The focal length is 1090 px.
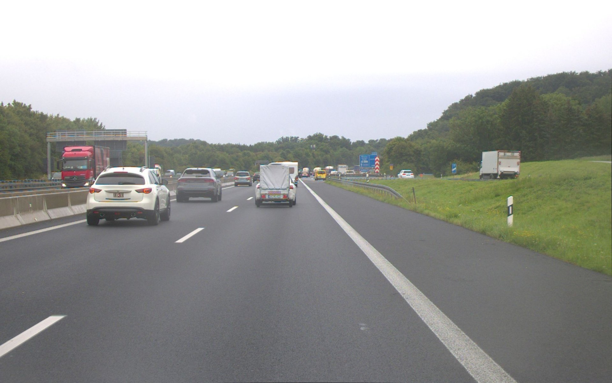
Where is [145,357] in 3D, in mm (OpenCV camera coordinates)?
(-1295, 1381, 8950)

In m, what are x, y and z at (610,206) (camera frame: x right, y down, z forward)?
(9.48, 0.59, 33.82)

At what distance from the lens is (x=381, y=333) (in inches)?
412

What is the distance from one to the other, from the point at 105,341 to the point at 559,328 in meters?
4.43

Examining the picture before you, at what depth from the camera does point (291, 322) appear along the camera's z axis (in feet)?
36.5

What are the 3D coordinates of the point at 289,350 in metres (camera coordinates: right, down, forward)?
(-0.12, 1.38, 9.35)

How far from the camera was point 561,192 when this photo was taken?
140ft

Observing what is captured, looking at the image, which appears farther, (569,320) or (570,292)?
(570,292)

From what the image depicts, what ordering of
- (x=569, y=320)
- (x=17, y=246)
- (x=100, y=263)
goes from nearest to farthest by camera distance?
(x=569, y=320)
(x=100, y=263)
(x=17, y=246)

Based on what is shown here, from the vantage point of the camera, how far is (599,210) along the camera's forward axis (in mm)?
33965

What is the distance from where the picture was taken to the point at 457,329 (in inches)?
422

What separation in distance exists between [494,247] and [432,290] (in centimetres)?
826

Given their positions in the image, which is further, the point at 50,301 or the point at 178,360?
the point at 50,301

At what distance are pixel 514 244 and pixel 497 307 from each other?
35.3 feet

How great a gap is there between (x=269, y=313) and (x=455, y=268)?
247 inches

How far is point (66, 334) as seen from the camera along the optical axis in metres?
10.2

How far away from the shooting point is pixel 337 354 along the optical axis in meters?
9.24

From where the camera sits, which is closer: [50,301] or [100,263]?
[50,301]

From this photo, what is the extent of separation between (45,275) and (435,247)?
9.04 m

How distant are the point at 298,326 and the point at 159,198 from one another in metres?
19.2

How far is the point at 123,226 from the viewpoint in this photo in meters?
29.2

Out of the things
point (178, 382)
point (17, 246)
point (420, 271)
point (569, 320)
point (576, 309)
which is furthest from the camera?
point (17, 246)

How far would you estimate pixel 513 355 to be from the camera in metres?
9.17
